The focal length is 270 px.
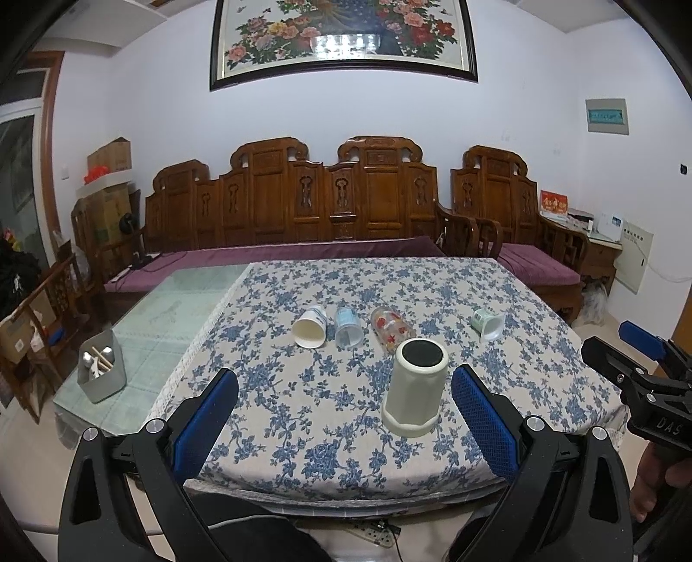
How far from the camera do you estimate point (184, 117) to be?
133.7 centimetres

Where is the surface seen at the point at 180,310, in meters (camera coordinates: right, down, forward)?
(-0.503, 0.049, 0.697)

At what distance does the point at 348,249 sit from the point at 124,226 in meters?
1.593

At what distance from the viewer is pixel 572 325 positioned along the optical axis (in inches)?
46.37

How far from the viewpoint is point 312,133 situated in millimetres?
1434

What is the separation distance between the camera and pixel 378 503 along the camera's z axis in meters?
0.309

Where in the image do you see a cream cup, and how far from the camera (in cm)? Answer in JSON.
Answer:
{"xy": [416, 389], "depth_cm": 30.4}

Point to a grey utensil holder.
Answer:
(102, 374)

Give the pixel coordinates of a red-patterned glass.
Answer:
[392,329]

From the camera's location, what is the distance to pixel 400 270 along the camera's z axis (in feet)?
2.907

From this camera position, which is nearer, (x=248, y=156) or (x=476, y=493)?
(x=476, y=493)

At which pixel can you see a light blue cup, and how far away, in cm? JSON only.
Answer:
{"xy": [348, 327], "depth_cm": 52.3}

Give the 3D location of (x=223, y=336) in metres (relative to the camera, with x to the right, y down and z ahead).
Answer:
(-0.289, 0.100, 0.575)

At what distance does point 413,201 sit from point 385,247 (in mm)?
388

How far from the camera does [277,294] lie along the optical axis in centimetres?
75.2

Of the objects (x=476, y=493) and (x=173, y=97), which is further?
(x=173, y=97)

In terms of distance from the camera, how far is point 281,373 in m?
0.478

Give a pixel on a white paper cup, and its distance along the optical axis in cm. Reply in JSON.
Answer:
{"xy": [309, 332], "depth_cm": 53.2}

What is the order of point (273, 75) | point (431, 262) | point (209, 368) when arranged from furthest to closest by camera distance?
1. point (273, 75)
2. point (431, 262)
3. point (209, 368)

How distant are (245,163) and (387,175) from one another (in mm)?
912

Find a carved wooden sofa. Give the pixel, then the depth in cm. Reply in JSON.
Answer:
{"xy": [329, 203], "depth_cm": 155.4}

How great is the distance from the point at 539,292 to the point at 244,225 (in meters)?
1.757

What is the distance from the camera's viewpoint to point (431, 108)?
4.369 feet
